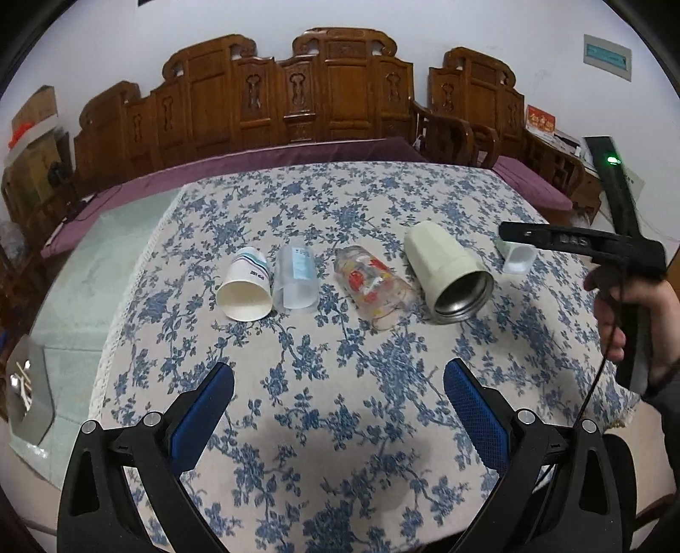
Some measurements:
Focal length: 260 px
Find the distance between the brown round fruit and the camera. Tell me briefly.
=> This image doesn't seem to have a brown round fruit in it.
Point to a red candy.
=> I don't see the red candy anywhere in the frame.
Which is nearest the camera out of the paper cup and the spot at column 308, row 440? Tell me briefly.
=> The spot at column 308, row 440 is in front.
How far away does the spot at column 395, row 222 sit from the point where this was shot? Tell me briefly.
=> The depth is 47.7 cm.
